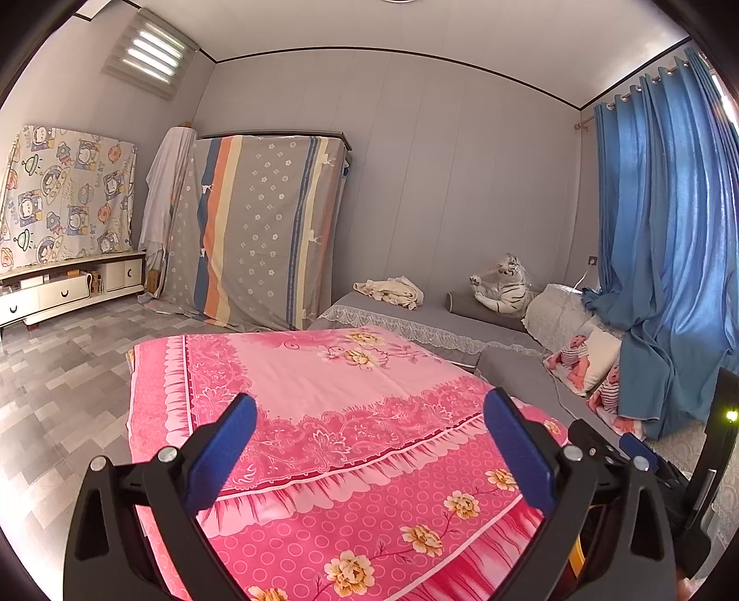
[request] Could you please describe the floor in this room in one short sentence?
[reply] The floor has a patchwork pattern of grey rectangles.
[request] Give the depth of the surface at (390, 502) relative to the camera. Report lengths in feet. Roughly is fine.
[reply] 1 ft
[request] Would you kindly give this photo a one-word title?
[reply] Indoors
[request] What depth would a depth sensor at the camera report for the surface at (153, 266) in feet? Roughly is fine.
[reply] 7 ft
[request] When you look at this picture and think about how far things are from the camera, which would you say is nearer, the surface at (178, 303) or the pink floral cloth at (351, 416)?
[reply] the pink floral cloth at (351, 416)
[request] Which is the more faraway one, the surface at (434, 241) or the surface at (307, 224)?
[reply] the surface at (434, 241)
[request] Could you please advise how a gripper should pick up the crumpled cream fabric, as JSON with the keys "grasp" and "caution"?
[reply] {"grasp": "Pinch a raised fold near the middle and lift slowly.", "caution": "Avoid catching the cover underneath it."}
